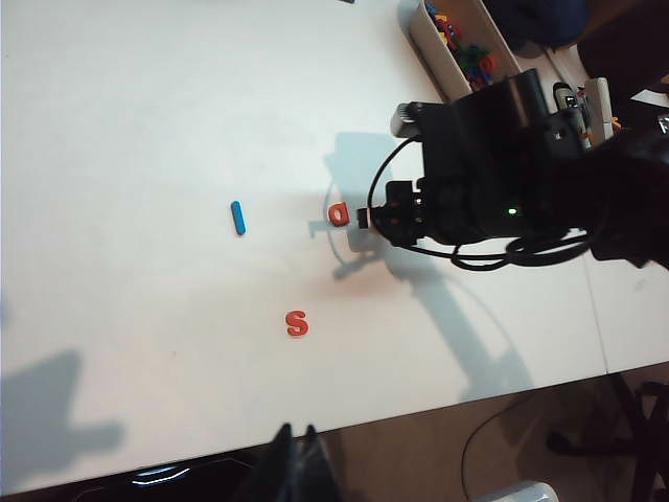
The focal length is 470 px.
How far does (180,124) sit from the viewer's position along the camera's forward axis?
436 mm

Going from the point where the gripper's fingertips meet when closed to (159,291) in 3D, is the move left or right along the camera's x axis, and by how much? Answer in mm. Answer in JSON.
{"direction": "left", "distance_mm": 144}

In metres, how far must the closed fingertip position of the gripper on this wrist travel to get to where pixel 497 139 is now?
0.27

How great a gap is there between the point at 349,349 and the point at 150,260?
0.20 meters

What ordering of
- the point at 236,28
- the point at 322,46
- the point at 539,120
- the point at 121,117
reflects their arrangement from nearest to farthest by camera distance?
the point at 539,120 < the point at 121,117 < the point at 236,28 < the point at 322,46

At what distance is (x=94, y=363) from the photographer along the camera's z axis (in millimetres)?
362

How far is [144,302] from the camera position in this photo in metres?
0.39

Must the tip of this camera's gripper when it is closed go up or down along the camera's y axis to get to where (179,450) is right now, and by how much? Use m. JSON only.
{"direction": "down", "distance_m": 0.119}

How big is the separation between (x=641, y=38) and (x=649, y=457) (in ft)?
4.22

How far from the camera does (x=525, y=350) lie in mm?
586

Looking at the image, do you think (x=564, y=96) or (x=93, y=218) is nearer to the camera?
(x=93, y=218)

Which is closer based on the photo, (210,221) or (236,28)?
(210,221)

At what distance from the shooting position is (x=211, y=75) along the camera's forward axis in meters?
0.46

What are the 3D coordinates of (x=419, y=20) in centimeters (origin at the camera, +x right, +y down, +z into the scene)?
(9.3, -28.2, 57.9)

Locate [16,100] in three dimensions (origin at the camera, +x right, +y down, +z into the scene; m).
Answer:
(-0.259, -0.120, 0.376)

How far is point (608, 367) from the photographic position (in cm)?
65.7

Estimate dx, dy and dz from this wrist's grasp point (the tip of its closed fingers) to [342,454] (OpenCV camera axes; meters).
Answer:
(0.006, 0.461, 1.080)

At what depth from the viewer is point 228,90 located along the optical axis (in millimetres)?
469

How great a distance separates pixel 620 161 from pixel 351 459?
108.7 centimetres

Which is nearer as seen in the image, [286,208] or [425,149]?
[425,149]

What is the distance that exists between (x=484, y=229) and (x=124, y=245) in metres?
0.29

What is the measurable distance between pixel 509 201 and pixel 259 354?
24.7 centimetres

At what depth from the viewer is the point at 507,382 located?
0.56 meters

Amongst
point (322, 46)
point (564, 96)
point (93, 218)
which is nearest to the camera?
point (93, 218)

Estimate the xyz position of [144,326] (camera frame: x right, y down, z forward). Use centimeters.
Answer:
(-16.0, 6.0, 38.5)

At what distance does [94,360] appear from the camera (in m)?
0.36

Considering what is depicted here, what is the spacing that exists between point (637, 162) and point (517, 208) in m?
0.08
